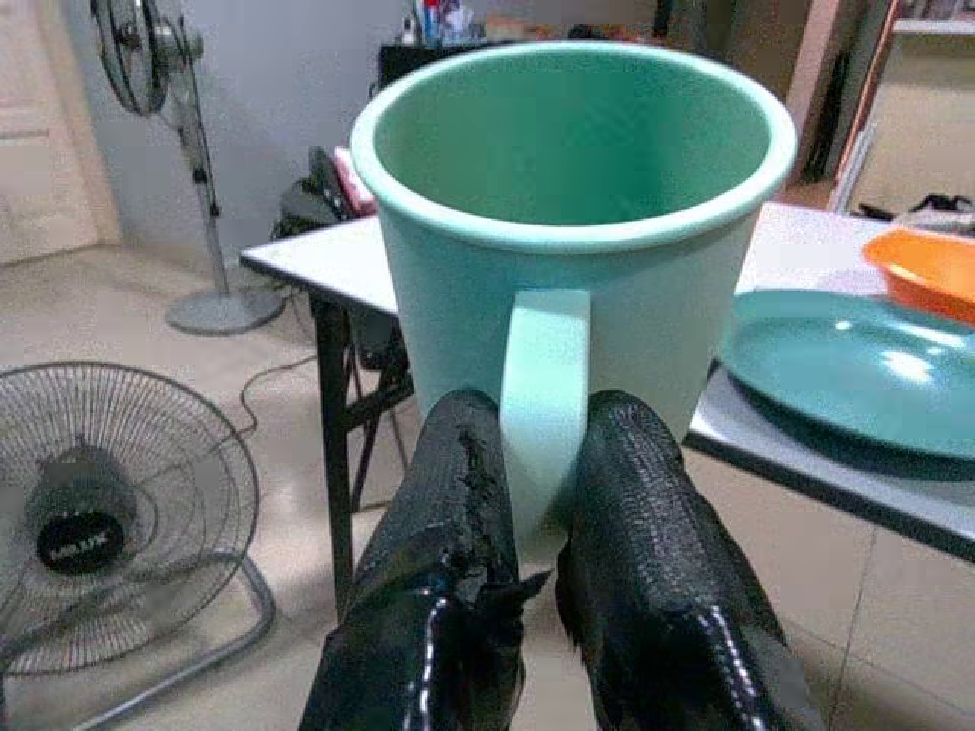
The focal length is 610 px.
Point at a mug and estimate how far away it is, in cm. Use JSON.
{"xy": [570, 189], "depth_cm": 15.6}
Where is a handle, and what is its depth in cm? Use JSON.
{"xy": [546, 358], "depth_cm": 8.4}
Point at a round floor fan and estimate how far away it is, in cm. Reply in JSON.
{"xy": [150, 54], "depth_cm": 144.3}
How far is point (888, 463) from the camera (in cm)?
34.6
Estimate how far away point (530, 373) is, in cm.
8.3
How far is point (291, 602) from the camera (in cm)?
100.9
